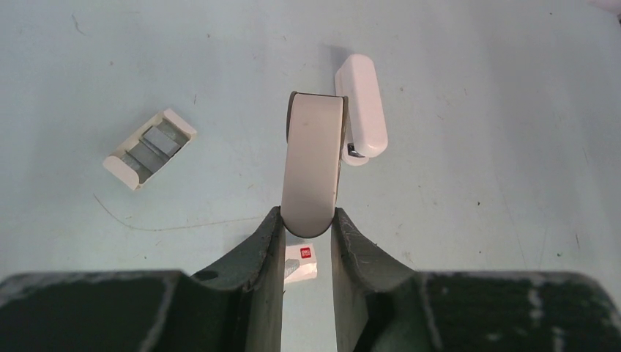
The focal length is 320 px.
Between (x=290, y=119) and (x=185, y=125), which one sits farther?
(x=185, y=125)

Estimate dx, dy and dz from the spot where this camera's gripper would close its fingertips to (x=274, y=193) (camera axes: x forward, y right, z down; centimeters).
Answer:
(12.9, -3.1, -0.3)

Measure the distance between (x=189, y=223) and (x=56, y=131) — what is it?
0.12 meters

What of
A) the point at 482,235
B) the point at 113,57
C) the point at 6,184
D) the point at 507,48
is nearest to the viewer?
the point at 6,184

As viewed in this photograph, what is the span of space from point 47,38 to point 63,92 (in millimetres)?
46

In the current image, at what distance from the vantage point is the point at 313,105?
0.441ft

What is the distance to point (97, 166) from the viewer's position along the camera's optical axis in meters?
0.23

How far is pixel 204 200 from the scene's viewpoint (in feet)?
0.84

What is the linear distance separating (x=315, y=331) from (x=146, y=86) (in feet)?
0.82

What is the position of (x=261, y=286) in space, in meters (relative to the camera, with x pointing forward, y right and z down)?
(0.073, -0.012, 0.025)

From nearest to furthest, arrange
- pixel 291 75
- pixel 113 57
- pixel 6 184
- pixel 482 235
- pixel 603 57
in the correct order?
pixel 6 184
pixel 113 57
pixel 291 75
pixel 482 235
pixel 603 57

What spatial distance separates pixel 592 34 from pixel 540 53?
0.609ft

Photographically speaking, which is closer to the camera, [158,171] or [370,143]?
[158,171]

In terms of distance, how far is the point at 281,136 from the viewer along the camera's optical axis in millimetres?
294

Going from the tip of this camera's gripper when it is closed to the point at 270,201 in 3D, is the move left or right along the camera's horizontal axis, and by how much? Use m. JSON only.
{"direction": "left", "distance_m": 0.035}

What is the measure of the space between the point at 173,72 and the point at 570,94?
58.1 centimetres

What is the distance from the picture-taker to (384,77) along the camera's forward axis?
36.0cm

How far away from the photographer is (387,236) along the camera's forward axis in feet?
1.02

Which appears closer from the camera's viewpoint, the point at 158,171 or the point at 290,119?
the point at 290,119

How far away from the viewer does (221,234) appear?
0.834 feet

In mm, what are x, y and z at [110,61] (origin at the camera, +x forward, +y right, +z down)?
(254, -164, -94)

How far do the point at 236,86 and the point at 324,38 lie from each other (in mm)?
118

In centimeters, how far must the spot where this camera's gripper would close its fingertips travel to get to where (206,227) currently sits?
13.3

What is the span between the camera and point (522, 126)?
43.4 cm

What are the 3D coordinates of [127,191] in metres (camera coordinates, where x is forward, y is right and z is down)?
(0.236, -0.140, 0.011)

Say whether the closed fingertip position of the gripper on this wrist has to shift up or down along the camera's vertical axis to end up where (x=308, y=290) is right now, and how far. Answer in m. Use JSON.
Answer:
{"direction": "down", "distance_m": 0.079}

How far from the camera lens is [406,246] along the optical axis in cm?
31.6
